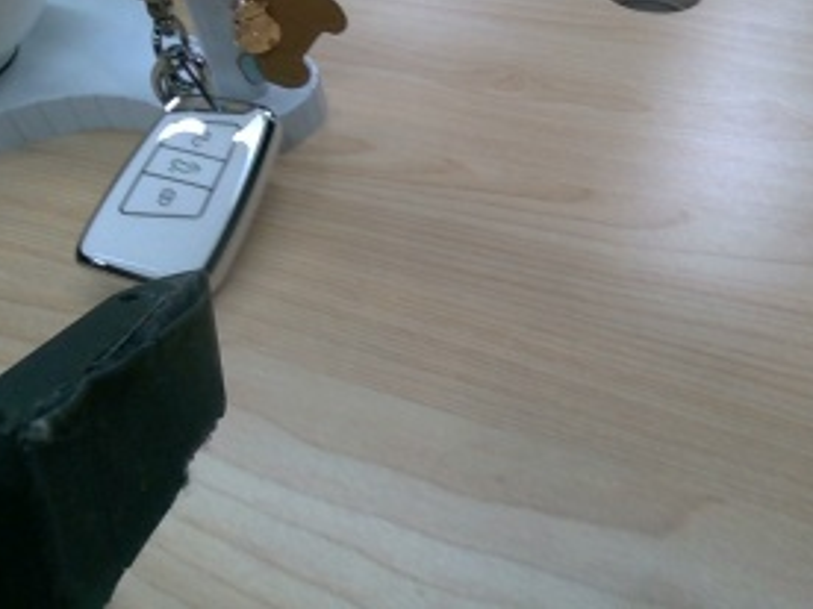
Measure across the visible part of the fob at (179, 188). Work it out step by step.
Physical size: about 3.9 cm
Opposite edges: (128, 163), (250, 224)
Apparent size = sqrt((250 - 128)^2 + (224 - 163)^2) = 136 px
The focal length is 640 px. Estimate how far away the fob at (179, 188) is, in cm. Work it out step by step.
Distance from the camera = focal length * physical size / apparent size = 640 * 3.9 / 136 = 18.4 cm
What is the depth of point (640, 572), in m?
0.14
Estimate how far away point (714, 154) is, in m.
0.23
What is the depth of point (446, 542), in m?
0.14
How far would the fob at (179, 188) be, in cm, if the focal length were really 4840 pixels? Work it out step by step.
Distance from the camera = focal length * physical size / apparent size = 4840 * 3.9 / 136 = 138.8 cm
